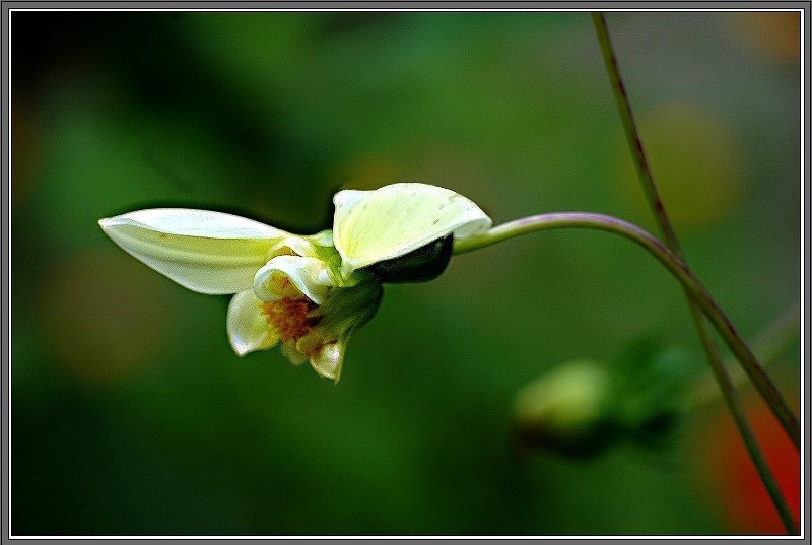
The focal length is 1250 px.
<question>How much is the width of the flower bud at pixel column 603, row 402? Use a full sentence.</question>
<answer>The flower bud at pixel column 603, row 402 measures 26 mm across.</answer>
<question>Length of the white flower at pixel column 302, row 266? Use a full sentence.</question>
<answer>Lengthwise, the white flower at pixel column 302, row 266 comes in at around 77 mm.</answer>
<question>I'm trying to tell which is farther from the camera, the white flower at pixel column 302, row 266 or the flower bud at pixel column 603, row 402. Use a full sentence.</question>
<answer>Seen from the camera, of the white flower at pixel column 302, row 266 and the flower bud at pixel column 603, row 402 the further one is the flower bud.</answer>
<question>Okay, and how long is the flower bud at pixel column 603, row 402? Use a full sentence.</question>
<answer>Taking its longest dimension, the flower bud at pixel column 603, row 402 measures about 57 mm.</answer>
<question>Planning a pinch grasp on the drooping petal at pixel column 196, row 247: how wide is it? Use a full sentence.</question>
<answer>The drooping petal at pixel column 196, row 247 is roughly 16 mm across.</answer>
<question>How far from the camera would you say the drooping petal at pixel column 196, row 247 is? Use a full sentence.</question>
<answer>The distance from the camera to the drooping petal at pixel column 196, row 247 is 260 mm.</answer>
